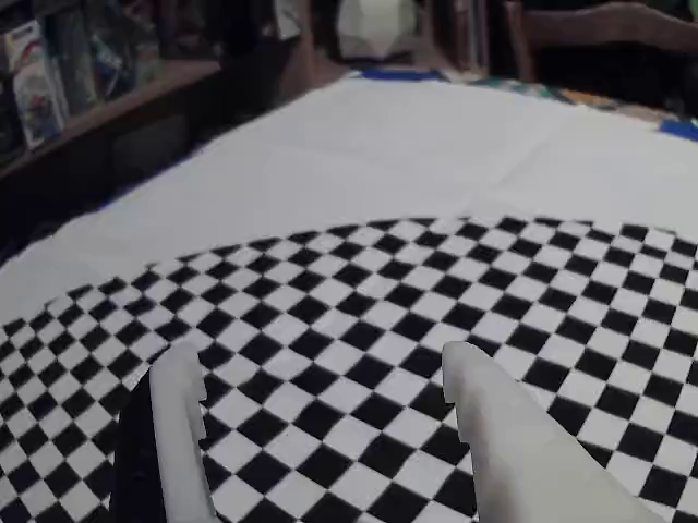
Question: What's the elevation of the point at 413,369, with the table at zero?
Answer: 0.0 cm

